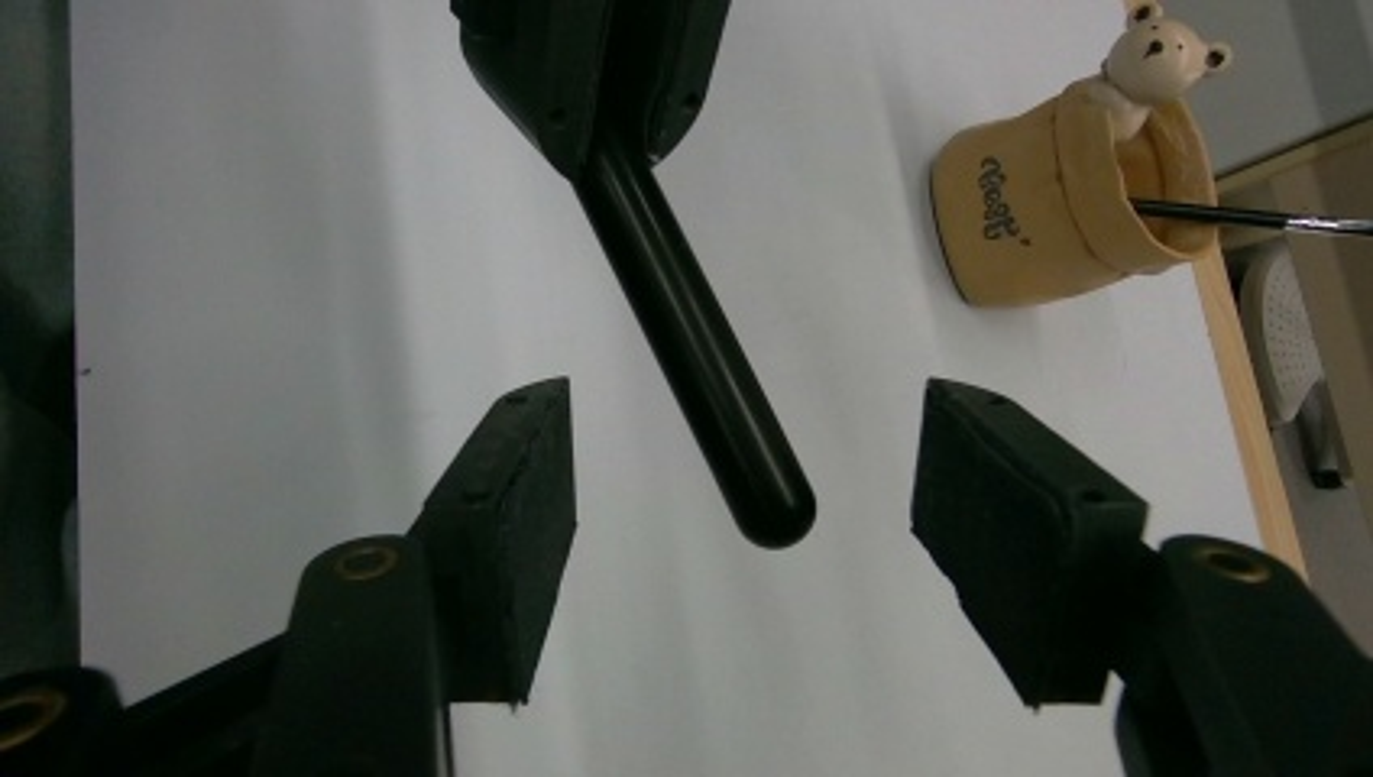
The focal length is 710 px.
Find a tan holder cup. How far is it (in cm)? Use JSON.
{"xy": [1037, 182], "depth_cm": 25.8}
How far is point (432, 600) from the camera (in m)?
0.061
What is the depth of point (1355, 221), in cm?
24.0
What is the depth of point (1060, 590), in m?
0.069
